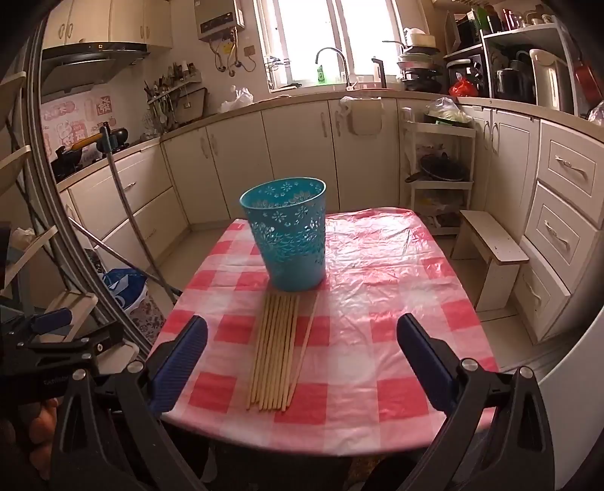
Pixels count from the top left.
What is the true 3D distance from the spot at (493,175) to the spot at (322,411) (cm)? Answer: 112.9 cm
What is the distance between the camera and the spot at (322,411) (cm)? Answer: 21.2 cm
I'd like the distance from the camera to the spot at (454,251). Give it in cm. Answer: 94.9 cm
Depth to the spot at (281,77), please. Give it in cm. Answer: 143.9 cm
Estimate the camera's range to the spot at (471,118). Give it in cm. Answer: 76.0 cm
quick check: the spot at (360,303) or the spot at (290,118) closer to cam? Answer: the spot at (360,303)
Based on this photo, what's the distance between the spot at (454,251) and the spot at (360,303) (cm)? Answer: 89.0 cm
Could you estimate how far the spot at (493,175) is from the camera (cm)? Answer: 74.2 cm
